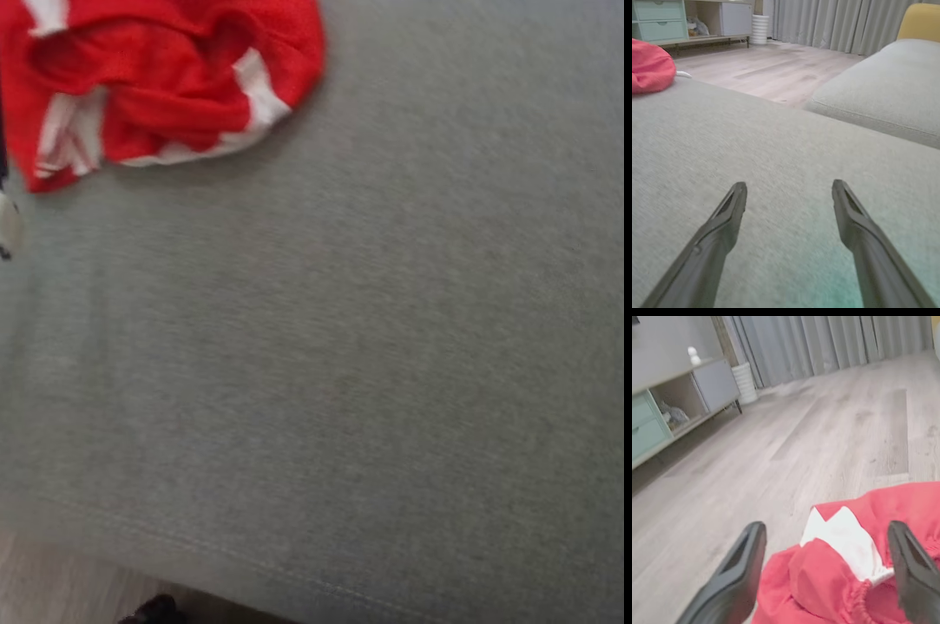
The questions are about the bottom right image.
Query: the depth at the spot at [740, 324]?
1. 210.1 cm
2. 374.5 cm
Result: 2
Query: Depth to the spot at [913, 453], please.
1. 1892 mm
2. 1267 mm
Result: 2
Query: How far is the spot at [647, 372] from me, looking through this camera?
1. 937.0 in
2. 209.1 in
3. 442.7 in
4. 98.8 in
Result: 4
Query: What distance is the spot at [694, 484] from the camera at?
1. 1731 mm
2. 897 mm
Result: 1
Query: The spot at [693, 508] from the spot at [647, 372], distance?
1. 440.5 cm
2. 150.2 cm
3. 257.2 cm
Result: 2
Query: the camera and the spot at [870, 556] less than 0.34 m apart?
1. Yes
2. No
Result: 1
